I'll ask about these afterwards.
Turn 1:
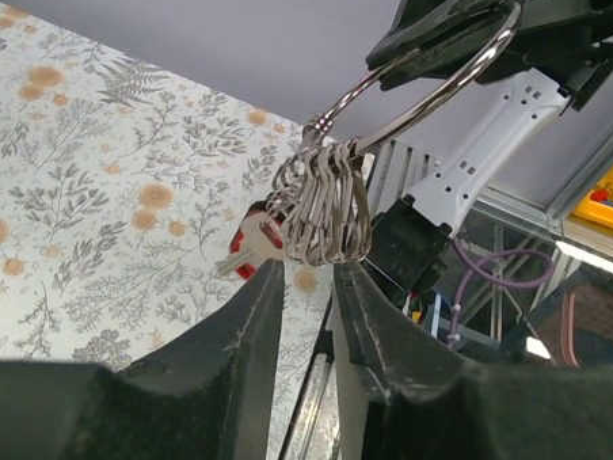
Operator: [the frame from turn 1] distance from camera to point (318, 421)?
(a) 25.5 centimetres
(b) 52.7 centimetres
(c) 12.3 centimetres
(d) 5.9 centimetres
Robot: (b) 52.7 centimetres
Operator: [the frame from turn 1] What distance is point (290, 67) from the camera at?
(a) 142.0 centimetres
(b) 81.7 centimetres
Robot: (b) 81.7 centimetres
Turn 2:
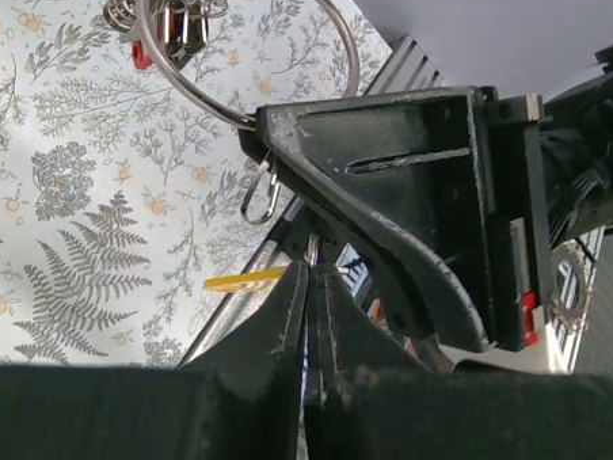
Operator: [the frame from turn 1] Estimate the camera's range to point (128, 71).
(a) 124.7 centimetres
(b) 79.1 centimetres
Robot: (b) 79.1 centimetres
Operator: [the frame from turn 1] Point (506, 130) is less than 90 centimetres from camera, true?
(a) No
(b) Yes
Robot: (b) Yes
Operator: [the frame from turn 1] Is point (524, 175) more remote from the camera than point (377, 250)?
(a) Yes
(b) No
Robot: (a) Yes
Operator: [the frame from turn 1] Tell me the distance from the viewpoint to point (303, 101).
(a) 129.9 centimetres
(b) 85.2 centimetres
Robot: (b) 85.2 centimetres
